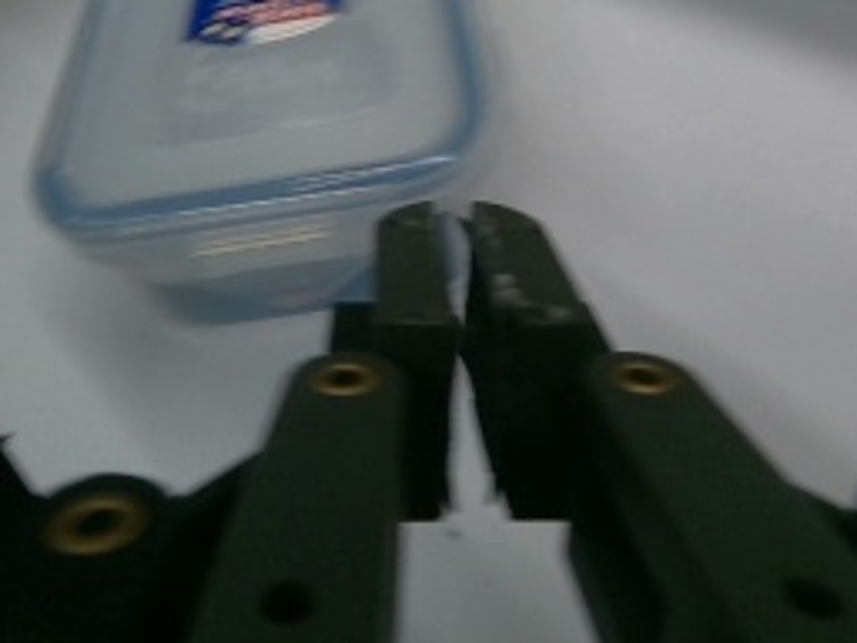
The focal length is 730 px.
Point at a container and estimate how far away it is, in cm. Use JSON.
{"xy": [272, 105], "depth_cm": 14.6}
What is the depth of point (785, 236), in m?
0.165
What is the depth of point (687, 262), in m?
0.166
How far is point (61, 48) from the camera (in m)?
0.269
